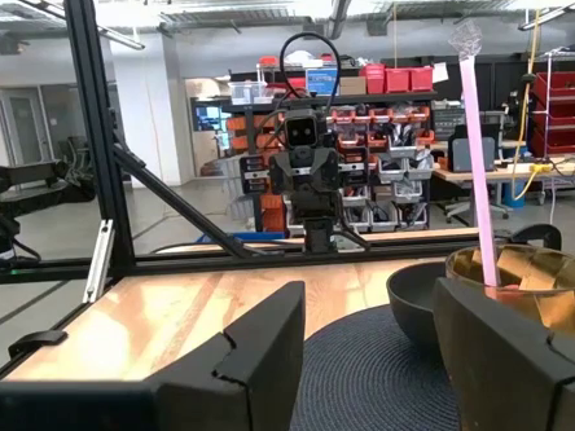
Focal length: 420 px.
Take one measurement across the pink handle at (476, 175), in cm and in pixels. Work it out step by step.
Actual size: about 12.8 cm
Edges: (464, 60), (489, 285)
Apparent size = sqrt((489 - 464)^2 + (285 - 60)^2) = 226 px
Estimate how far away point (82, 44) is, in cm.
64.7
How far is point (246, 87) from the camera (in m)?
2.73
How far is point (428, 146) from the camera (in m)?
2.33
